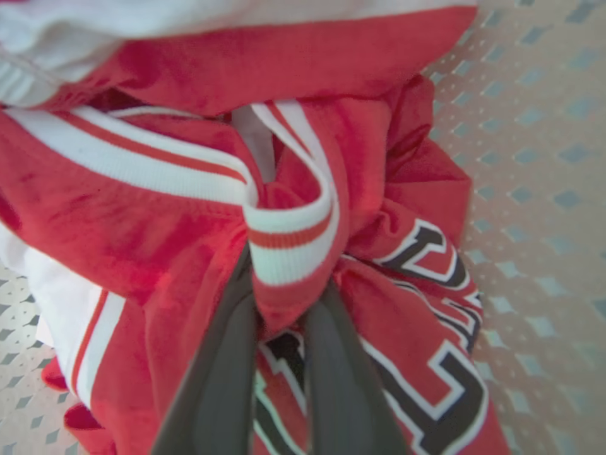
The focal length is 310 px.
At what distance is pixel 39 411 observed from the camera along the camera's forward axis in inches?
5.61

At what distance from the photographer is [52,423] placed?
14.7cm

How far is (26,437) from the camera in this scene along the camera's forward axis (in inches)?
5.18

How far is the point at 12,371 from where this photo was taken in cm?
13.3
